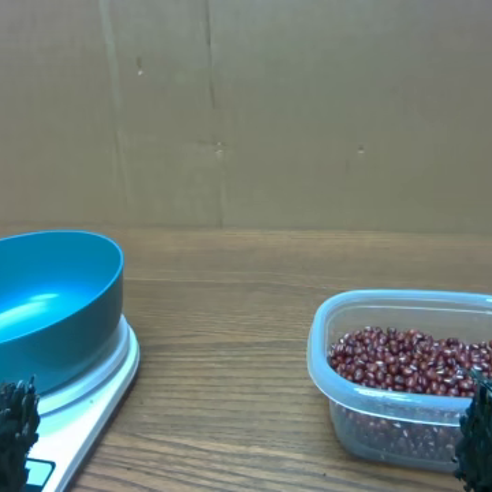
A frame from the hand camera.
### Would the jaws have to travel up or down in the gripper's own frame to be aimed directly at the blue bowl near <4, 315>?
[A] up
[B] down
B

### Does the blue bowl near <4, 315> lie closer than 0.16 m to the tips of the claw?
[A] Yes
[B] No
B

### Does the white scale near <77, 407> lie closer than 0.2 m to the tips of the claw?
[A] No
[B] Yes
A

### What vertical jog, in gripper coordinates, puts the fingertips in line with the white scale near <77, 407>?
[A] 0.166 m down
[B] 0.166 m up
A

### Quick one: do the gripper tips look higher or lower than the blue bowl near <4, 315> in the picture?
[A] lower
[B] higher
A

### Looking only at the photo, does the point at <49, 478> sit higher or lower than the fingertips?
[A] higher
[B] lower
B

